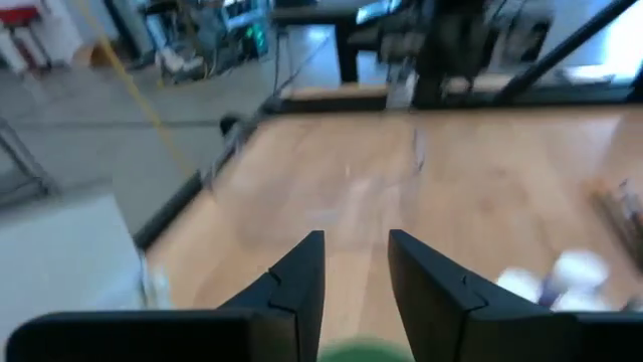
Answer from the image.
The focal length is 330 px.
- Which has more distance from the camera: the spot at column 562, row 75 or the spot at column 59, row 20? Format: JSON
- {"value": "spot at column 59, row 20"}
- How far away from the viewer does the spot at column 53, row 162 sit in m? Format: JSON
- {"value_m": 2.72}
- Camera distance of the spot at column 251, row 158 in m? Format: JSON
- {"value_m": 0.61}
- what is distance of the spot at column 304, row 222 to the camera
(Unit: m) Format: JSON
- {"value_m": 0.44}
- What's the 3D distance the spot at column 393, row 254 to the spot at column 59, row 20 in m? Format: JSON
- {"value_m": 6.33}
